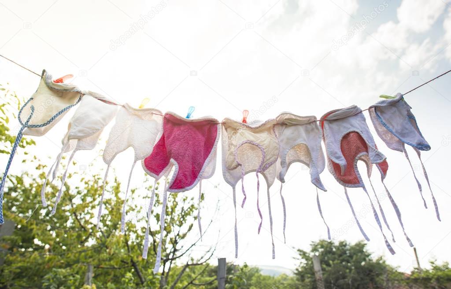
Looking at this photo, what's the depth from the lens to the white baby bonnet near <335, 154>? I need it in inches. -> ~32.2in
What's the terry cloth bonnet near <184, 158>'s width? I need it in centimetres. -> ~17.0cm
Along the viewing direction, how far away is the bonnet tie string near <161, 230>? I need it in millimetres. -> ~719mm
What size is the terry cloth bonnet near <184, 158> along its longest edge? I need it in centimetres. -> ~41.9cm
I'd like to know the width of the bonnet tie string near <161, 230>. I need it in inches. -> ~0.3in
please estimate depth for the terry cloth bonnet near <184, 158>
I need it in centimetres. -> ~81.7cm
